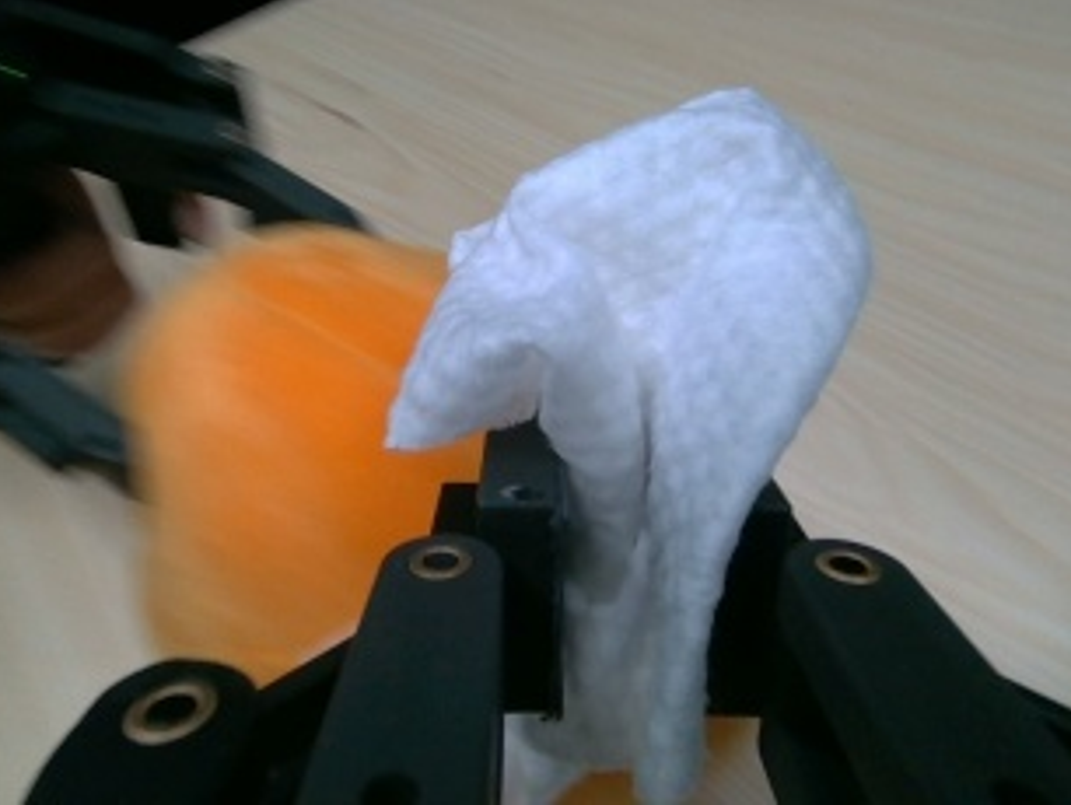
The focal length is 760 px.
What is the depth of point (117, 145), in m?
0.184
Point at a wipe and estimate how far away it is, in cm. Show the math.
Location: (659, 351)
Edge pixels: (406, 368), (757, 490)
Size in the image = sqrt((757 - 406)^2 + (490 - 368)^2) = 372 px
Physical size: about 4.3 cm
Distance from the camera = focal length * physical size / size in the image = 760 * 4.3 / 372 = 8.8 cm
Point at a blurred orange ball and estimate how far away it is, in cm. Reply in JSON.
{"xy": [257, 439], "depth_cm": 10.3}
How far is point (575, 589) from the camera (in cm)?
8.5
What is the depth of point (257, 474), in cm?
10.1
